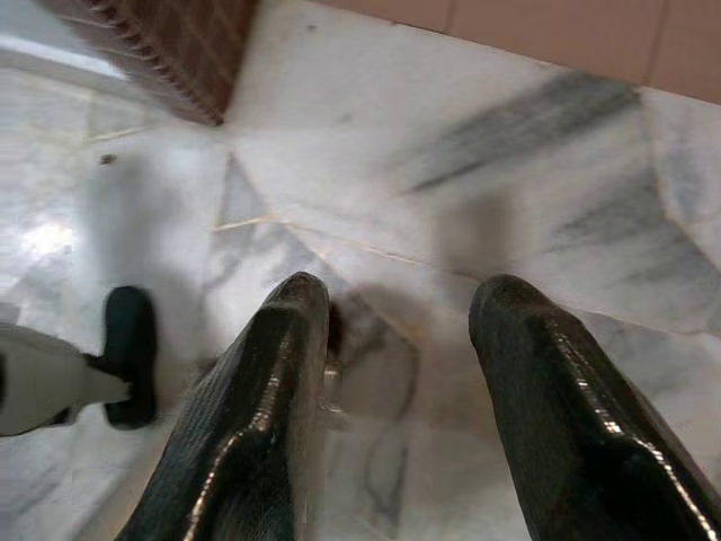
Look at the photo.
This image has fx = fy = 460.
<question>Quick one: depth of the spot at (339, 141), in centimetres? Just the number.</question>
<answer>65.3</answer>
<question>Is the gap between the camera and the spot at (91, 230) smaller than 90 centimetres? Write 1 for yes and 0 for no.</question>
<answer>1</answer>
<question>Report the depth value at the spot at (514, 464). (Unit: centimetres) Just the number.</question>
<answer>8.2</answer>
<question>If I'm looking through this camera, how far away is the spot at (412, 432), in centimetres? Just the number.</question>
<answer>63.8</answer>
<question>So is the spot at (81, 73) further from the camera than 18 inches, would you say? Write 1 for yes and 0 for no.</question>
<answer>1</answer>
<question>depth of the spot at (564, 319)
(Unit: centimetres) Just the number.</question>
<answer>7.3</answer>
